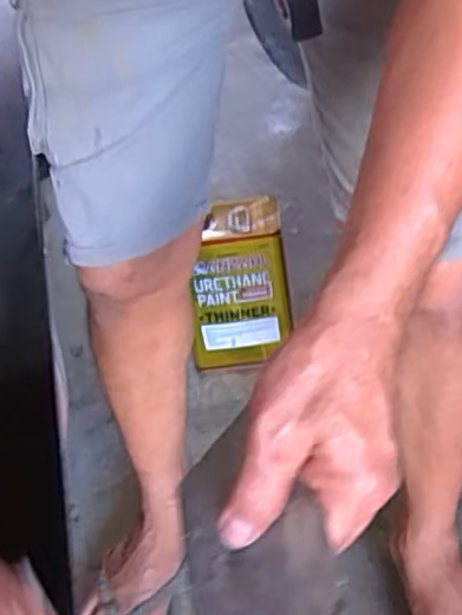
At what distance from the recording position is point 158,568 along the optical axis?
0.89 meters

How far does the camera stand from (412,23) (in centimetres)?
35.6

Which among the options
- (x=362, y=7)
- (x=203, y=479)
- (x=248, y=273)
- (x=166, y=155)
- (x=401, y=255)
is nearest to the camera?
(x=401, y=255)

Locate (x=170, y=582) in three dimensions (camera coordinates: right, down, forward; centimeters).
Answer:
(-7.1, 32.2, 89.2)

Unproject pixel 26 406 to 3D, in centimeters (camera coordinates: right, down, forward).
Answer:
(-24.6, 11.9, 90.9)

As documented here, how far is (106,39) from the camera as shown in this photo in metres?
0.56

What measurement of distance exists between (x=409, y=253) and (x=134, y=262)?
0.34 m

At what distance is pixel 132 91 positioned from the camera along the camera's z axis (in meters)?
0.57

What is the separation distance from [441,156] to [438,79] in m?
0.04

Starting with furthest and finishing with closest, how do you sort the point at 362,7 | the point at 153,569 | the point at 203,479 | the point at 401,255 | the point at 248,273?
the point at 248,273, the point at 153,569, the point at 362,7, the point at 203,479, the point at 401,255

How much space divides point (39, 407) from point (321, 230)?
1.00 meters

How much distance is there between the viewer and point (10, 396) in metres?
0.90

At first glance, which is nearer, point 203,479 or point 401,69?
point 401,69

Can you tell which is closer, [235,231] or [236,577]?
[236,577]

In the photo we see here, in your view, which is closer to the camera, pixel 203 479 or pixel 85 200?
pixel 203 479

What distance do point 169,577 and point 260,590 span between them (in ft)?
1.92

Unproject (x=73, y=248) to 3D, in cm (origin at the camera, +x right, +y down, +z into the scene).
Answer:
(-13.2, -5.0, 63.0)

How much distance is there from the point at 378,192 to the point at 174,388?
0.48 m

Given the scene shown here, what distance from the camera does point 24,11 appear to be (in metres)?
0.58

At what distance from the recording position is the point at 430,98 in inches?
13.52

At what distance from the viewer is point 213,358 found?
1224 mm

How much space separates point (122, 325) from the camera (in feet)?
2.33

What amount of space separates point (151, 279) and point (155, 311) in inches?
2.03
